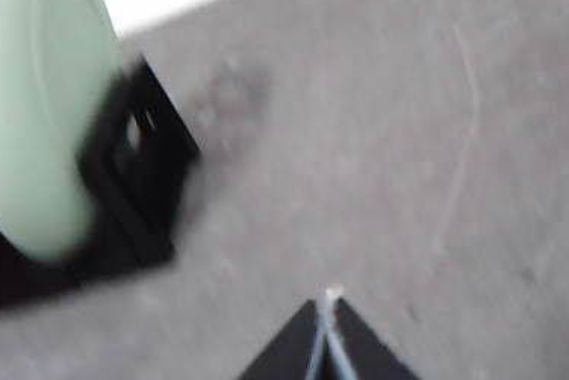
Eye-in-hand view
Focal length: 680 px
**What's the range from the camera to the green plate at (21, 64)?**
~324 mm

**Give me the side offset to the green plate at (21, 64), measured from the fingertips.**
144 mm to the left

